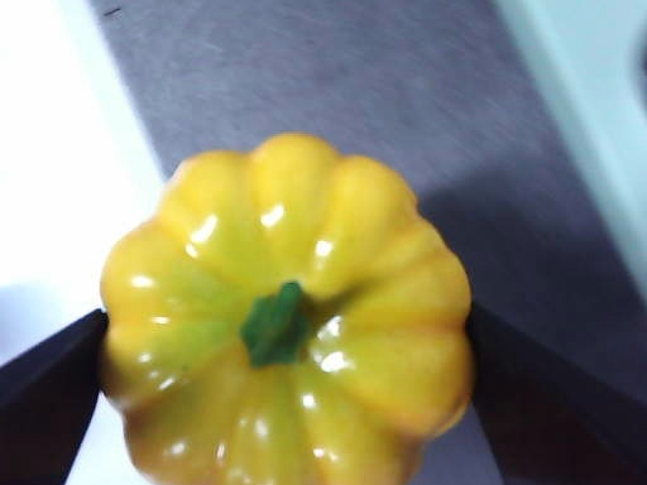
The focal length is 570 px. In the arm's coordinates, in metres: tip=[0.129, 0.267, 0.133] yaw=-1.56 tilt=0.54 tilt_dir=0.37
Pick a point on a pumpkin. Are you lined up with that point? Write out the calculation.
Pumpkin: at (286, 311)
Where the gripper would land: (287, 325)
Offset right in the picture: about 0.004 m
Offset up in the picture: about 0.005 m
Picture right, in the arm's axes = (cos(yaw), sin(yaw)) = (cos(-1.56), sin(-1.56)) = (0.011, -1.000)
Picture up, in the arm's axes = (-sin(yaw), cos(yaw)) = (1.000, 0.011)
Move = offset right * picture right + offset up * picture up = 0.004 * (0.011, -1.000) + 0.005 * (1.000, 0.011) = (0.005, -0.004) m
Target = tip + move = (0.129, 0.267) + (0.005, -0.004) = (0.134, 0.263) m
Distance to move = sqrt(0.005^2 + (-0.004)^2) = 0.006 m
Lined up (within 0.02 m)? 0.006 < 0.02, so yes
